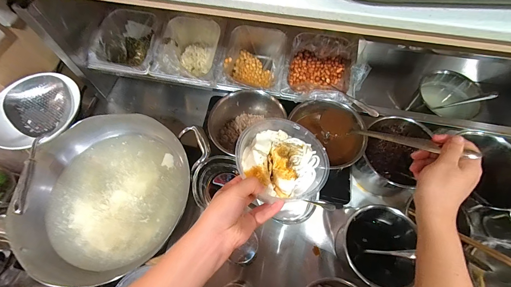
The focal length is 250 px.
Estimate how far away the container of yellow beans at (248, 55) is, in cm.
62.7
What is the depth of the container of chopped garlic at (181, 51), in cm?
64.3
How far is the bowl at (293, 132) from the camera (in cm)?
40.4
